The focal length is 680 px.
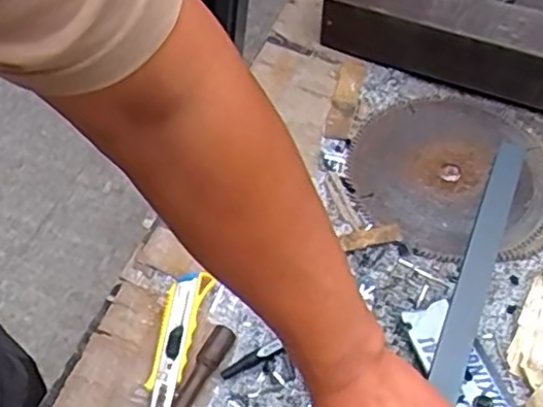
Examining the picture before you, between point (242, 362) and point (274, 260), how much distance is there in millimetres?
287

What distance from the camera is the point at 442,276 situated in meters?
0.747

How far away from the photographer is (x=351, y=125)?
2.823ft

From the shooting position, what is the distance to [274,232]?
396mm

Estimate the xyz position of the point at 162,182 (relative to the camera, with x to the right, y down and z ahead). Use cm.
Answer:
(-6.0, -1.1, 37.1)

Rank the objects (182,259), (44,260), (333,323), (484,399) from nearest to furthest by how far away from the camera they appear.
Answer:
1. (333,323)
2. (484,399)
3. (182,259)
4. (44,260)

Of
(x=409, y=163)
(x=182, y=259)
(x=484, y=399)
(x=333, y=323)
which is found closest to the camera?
(x=333, y=323)

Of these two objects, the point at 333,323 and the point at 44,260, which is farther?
the point at 44,260

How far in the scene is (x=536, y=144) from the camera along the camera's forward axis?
85.4cm

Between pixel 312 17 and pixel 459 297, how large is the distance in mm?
484

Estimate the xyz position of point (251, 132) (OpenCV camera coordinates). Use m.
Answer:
(-0.011, -0.038, 0.365)

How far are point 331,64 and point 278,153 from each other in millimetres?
567

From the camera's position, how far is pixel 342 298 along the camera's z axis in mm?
450

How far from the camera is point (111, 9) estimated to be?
0.945 ft

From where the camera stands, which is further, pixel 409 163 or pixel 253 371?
pixel 409 163

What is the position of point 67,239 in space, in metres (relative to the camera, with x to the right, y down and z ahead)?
(-0.477, 0.084, 1.583)

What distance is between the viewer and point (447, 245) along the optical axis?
763mm

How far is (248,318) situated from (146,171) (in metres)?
0.358

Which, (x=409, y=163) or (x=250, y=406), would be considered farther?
(x=409, y=163)

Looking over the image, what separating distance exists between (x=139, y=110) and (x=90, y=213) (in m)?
1.328

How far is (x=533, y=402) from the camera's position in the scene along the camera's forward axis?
0.648 meters

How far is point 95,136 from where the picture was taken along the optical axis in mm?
367

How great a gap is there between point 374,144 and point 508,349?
29.3cm
